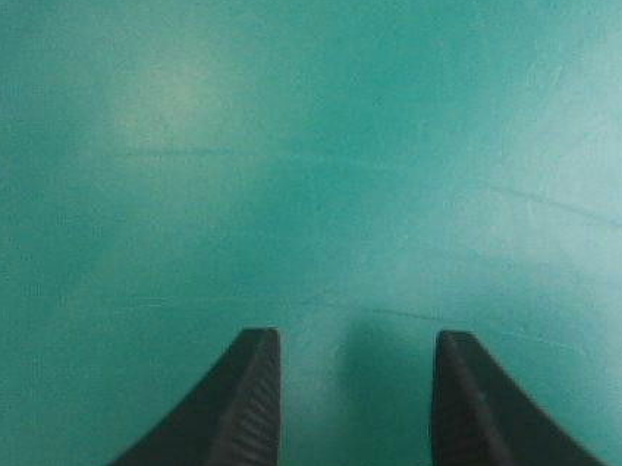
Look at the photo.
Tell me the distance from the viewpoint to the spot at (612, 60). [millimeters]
136 millimetres

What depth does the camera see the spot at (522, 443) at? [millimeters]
85 millimetres

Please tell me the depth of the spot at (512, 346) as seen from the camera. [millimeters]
134 millimetres

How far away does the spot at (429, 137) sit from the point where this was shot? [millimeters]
140 millimetres

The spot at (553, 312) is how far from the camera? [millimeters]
135 millimetres

